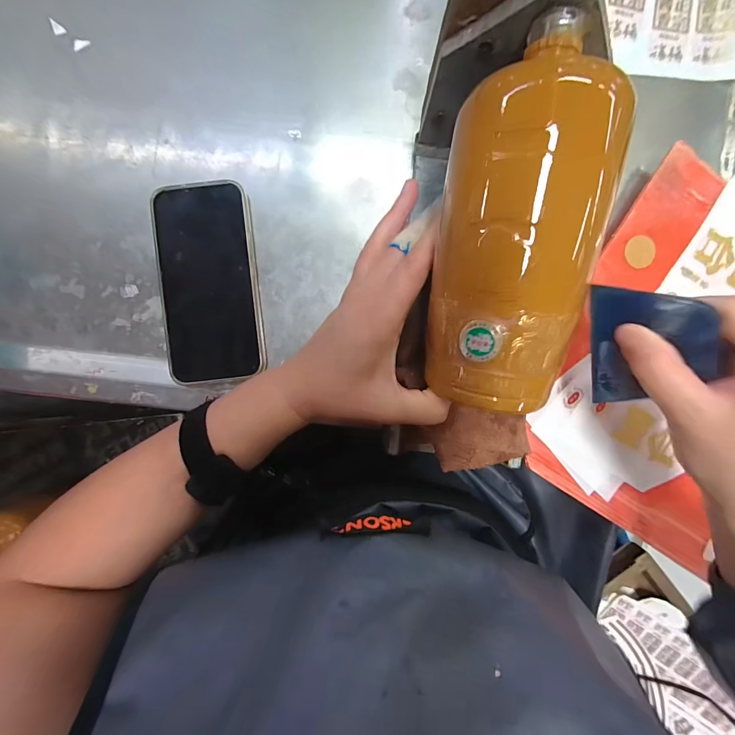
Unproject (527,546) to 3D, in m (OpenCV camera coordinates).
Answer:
(0.158, 0.176, 0.333)

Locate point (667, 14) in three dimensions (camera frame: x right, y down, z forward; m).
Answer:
(0.251, -0.295, 0.282)

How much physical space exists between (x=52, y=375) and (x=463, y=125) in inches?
13.68

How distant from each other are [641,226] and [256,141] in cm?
31.8

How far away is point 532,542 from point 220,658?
11.86 inches

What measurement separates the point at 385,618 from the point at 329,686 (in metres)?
0.033

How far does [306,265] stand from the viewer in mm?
282

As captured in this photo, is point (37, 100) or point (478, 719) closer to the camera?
point (478, 719)

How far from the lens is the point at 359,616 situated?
0.153 meters

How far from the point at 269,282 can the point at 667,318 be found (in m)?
0.270

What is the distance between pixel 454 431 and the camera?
0.238m

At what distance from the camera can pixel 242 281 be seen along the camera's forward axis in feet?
0.882

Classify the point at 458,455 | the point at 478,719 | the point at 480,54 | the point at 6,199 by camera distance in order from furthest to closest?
the point at 6,199 > the point at 458,455 > the point at 480,54 > the point at 478,719

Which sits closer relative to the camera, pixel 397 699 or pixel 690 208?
pixel 397 699

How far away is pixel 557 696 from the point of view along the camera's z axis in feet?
0.463

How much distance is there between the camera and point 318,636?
0.146m

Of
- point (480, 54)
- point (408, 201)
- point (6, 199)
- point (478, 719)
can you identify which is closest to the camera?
point (478, 719)

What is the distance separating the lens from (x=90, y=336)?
11.15 inches

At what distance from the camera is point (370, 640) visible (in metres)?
0.147

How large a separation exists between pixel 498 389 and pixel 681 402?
9.9 cm

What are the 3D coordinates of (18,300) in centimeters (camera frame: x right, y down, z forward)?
(-29.0, -5.6, 28.2)

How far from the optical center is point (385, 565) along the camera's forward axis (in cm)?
17.2

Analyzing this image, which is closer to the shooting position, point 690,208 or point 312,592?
point 312,592
